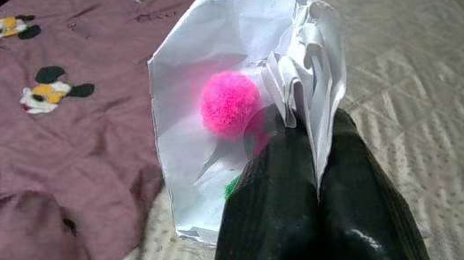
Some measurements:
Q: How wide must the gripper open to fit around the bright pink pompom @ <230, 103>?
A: 1.7 cm.
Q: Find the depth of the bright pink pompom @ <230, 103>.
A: 10.3 cm.
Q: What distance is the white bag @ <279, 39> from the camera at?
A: 10.9 cm.
